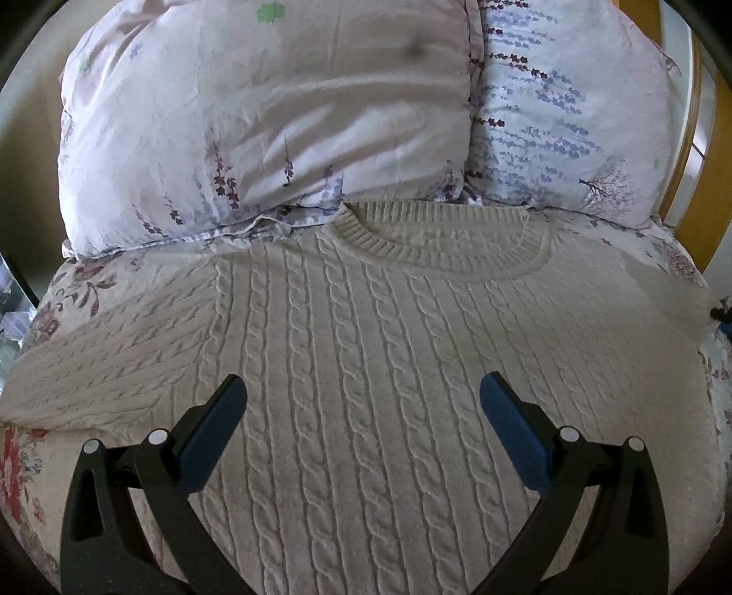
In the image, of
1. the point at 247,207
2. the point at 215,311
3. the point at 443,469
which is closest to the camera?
the point at 443,469

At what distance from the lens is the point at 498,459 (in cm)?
11.9

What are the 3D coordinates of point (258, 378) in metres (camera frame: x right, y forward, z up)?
(-0.063, 0.154, -0.047)

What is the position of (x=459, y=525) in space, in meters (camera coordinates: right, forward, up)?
(0.046, 0.097, -0.110)

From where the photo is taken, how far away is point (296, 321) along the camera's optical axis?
183mm

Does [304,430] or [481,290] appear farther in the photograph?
[481,290]

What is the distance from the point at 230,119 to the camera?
0.556 feet

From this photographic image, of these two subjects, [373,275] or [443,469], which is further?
[373,275]

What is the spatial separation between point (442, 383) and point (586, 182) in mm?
329

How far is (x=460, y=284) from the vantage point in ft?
0.674

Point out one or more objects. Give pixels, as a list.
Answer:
- cream cable-knit sweater (389, 366)
- floral bedspread (69, 293)

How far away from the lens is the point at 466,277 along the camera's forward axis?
0.210 meters

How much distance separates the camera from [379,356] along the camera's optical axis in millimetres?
166

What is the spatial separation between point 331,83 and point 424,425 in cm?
24.7

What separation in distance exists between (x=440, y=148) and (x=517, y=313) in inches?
6.33

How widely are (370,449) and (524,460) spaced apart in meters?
0.082

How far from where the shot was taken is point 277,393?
0.485 ft

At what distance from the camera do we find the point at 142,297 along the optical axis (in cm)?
19.5
